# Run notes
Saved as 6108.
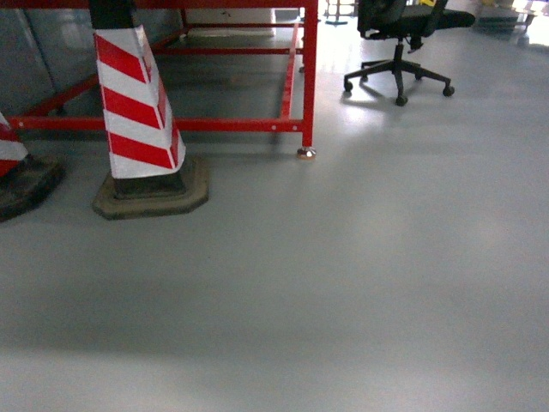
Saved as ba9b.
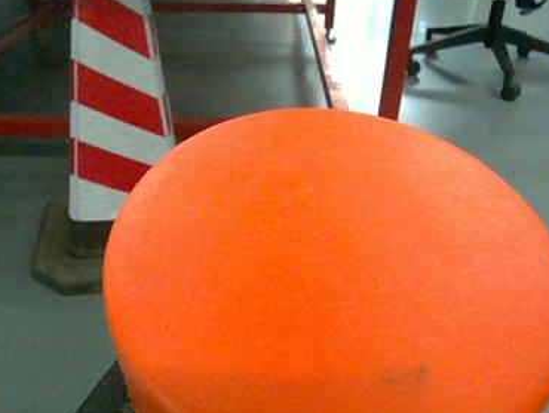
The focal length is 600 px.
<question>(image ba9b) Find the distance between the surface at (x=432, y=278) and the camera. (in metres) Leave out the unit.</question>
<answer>0.062</answer>
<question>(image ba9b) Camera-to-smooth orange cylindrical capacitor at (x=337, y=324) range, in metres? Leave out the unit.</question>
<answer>0.060</answer>
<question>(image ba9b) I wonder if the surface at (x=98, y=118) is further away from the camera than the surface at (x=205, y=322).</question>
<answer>yes</answer>
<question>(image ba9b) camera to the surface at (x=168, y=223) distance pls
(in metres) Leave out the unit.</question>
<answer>0.064</answer>
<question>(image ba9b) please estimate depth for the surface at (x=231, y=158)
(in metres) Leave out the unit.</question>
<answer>0.068</answer>
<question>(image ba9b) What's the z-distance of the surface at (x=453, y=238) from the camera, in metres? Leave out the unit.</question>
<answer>0.064</answer>
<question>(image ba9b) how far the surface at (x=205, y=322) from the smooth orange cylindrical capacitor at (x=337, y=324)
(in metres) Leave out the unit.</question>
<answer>0.013</answer>
